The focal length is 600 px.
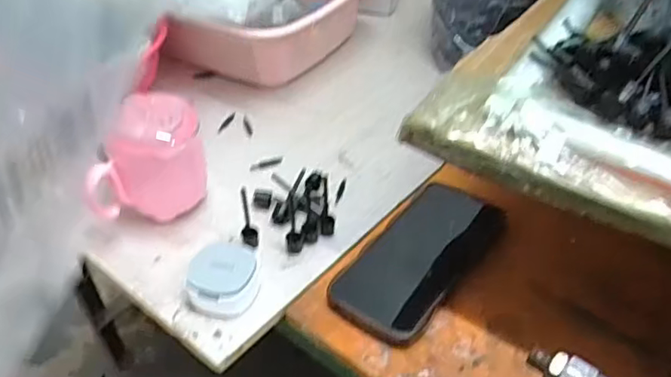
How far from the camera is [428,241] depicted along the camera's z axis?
545mm

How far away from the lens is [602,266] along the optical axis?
0.486m

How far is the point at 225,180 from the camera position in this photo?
57.8 cm

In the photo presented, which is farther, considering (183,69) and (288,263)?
(183,69)

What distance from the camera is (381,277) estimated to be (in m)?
0.542

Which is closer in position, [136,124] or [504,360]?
[504,360]

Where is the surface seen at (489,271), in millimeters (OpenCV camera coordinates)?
(130, 70, 502)

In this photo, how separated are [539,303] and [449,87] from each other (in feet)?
0.627

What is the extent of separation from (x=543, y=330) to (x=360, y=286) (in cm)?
16.0

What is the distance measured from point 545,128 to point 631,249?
0.602 ft

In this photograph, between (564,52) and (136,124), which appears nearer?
(564,52)

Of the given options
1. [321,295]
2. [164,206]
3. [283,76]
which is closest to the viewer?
[321,295]

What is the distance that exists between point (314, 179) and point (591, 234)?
9.82 inches

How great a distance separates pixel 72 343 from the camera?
4.108 feet

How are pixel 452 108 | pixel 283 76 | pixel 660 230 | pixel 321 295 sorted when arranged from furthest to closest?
1. pixel 283 76
2. pixel 321 295
3. pixel 452 108
4. pixel 660 230

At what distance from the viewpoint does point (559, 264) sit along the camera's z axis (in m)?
0.496

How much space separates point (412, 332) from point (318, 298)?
3.08 inches

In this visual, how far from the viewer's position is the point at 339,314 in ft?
1.484

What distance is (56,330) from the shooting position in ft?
4.067

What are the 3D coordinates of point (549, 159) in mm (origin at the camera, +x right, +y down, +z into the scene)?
(131, -18, 365)

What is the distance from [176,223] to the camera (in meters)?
0.540

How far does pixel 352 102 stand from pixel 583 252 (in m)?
0.308

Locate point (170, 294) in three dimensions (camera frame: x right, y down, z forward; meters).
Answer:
(-0.133, 0.085, 0.479)
